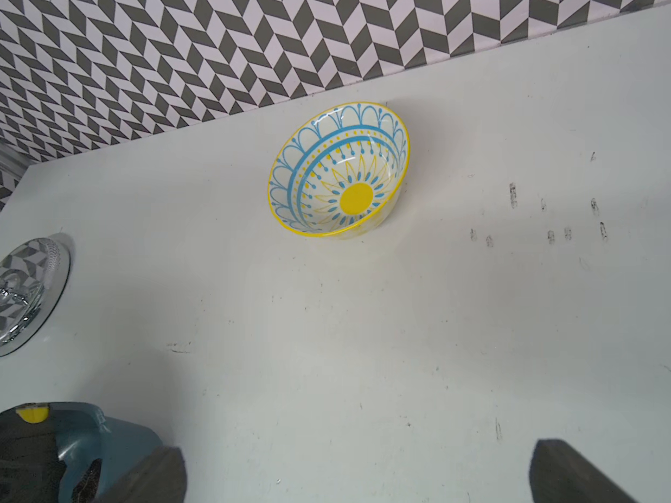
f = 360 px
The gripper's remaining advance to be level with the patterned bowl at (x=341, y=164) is 27 cm.
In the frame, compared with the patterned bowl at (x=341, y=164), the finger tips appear lower.
